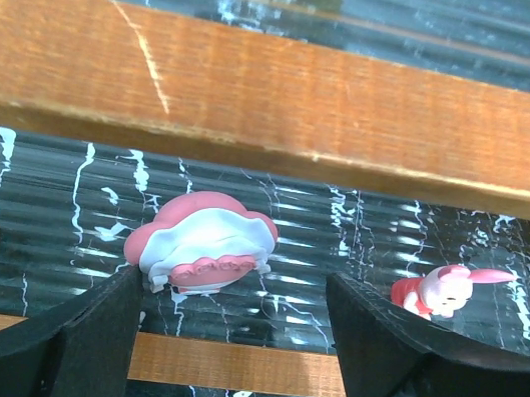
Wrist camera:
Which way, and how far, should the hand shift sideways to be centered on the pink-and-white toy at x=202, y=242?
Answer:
Seen from the wrist camera, the pink-and-white toy at x=202, y=242 is offset from the fingertips by 1.1 centimeters to the left.
